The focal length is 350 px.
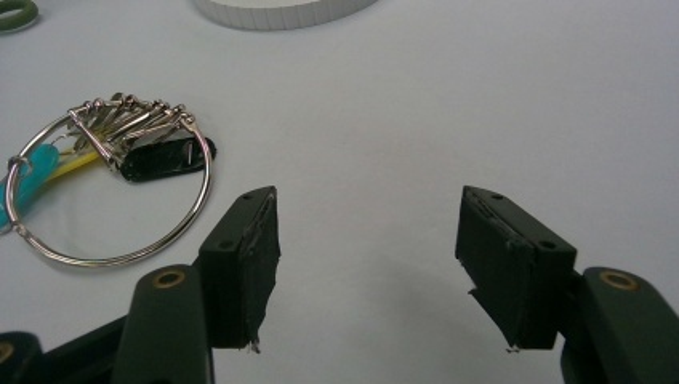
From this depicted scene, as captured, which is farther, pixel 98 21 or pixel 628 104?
pixel 98 21

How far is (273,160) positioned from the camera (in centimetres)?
17.2

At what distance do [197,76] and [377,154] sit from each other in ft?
0.416

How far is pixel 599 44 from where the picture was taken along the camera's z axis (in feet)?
0.645

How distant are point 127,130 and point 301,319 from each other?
12.8cm

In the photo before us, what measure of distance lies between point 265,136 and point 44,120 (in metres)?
0.139

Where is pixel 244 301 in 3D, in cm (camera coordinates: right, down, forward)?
(-1.9, 2.2, 6.9)

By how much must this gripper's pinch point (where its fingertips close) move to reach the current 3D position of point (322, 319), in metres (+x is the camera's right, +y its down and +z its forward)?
(-0.015, 0.041, 0.017)

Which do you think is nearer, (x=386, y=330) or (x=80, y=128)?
(x=386, y=330)

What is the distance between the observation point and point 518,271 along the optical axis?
2.78 inches

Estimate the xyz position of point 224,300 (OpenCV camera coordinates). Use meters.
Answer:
(-0.023, 0.022, 0.069)

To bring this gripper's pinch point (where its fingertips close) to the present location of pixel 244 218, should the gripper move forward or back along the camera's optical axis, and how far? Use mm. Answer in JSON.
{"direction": "back", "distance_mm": 33}

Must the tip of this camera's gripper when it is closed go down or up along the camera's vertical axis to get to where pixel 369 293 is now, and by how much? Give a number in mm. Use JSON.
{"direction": "down", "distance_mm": 32}

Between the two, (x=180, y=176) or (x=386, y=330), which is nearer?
(x=386, y=330)

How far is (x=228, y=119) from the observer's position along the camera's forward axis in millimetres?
190

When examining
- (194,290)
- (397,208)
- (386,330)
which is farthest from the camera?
(397,208)

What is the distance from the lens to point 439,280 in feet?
0.435

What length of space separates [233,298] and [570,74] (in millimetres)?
205

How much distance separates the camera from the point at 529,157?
0.523 ft

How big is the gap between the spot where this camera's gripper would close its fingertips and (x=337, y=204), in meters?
0.044

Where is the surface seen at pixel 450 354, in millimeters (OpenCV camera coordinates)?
(38, 56, 119)

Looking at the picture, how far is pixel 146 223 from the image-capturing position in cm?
15.8

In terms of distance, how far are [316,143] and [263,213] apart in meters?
0.095

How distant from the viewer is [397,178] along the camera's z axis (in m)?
0.159

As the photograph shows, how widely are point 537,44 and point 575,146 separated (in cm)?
7.7

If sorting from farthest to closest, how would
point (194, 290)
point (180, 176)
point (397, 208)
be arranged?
point (180, 176) > point (397, 208) > point (194, 290)

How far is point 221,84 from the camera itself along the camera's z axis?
0.207 meters
